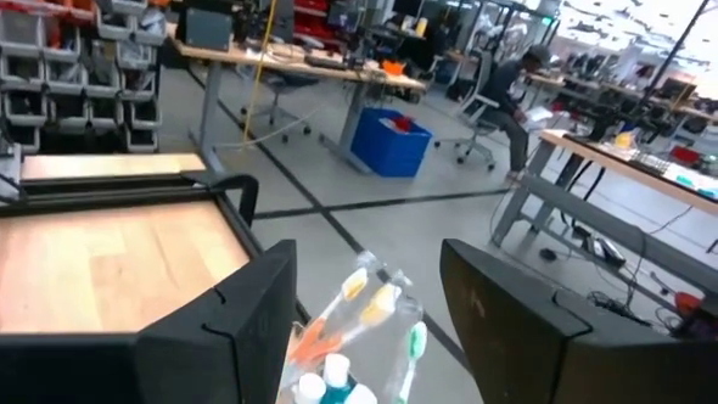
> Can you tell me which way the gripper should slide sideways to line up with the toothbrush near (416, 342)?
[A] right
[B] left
A
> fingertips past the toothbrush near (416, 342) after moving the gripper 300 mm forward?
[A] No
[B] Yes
B
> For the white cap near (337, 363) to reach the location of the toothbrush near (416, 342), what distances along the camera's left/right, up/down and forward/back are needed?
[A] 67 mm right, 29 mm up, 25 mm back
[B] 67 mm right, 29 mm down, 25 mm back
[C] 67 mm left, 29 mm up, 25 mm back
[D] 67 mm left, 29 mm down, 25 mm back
A
